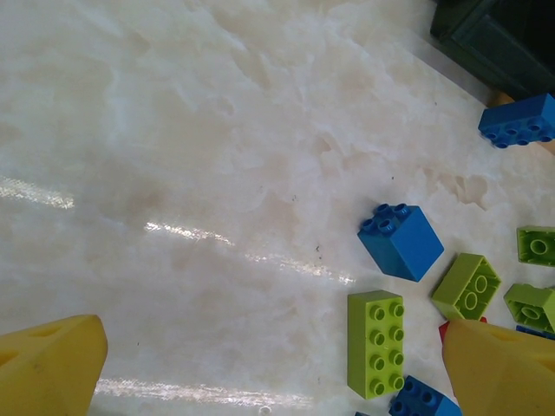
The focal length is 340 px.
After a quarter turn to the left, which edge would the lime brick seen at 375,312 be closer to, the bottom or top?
Top
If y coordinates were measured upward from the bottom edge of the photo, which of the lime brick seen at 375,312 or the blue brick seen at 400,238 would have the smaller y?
The lime brick
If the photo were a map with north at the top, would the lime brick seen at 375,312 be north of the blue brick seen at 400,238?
No
